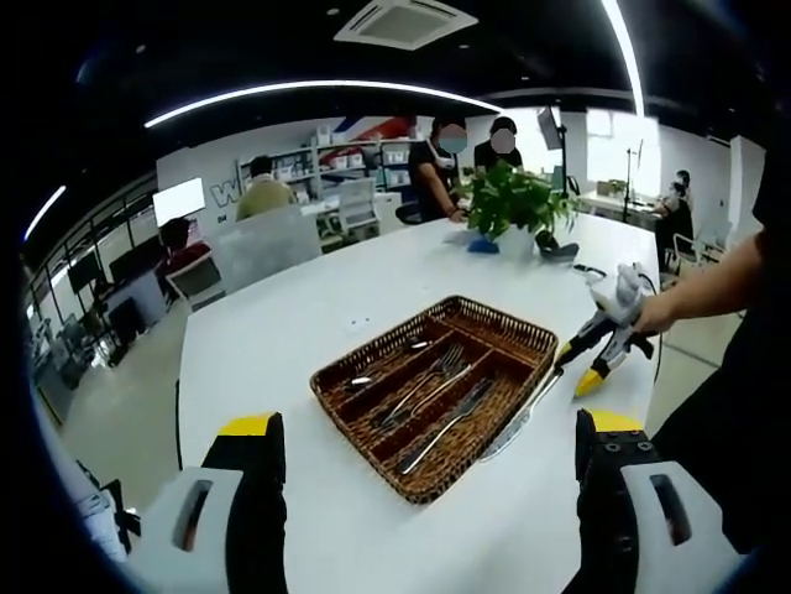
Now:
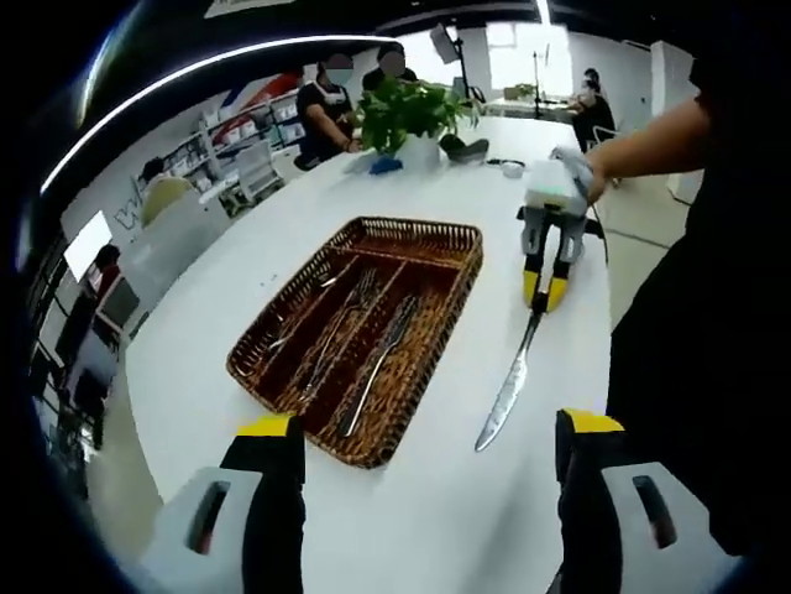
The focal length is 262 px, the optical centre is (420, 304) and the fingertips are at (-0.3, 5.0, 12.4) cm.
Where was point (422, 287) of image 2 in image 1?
[497, 374]
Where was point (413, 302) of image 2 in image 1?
[487, 384]
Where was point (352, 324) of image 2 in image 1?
[433, 387]
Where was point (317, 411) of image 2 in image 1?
[387, 446]
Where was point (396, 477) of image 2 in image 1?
[436, 516]
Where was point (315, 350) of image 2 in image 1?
[395, 398]
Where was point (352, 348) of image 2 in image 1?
[431, 406]
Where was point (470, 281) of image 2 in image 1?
[538, 379]
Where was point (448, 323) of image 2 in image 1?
[513, 410]
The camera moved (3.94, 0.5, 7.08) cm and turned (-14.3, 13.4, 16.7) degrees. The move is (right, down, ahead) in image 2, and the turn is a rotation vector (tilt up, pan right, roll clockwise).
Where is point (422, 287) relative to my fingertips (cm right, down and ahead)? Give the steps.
In image 1: (497, 374)
Lens distortion: too large to triangulate
Depth ≈ 37.2 cm
Right of the camera = (x − centre x) × depth / focal length = (422 − 420) × 37.2 / 262 = 0.3 cm
Down from the camera = (y − centre y) × depth / focal length = (287 − 304) × 37.2 / 262 = -2.4 cm
Offset = (right, down, depth) − fingertips = (0.3, -2.4, 37.2) − (-0.3, 5.0, 12.4) = (0.6, -7.4, 24.8) cm
If I closed now, would that point be between the fingertips? no
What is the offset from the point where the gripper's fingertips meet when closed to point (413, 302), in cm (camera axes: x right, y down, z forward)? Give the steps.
In image 1: (487, 384)
Lens distortion: too large to triangulate
Depth ≈ 35.7 cm
Right of the camera = (x − centre x) × depth / focal length = (413 − 420) × 35.7 / 262 = -1.0 cm
Down from the camera = (y − centre y) × depth / focal length = (302 − 304) × 35.7 / 262 = -0.3 cm
Offset = (right, down, depth) − fingertips = (-1.0, -0.3, 35.7) − (-0.3, 5.0, 12.4) = (-0.7, -5.3, 23.3) cm
If I closed now, would that point be between the fingertips? no
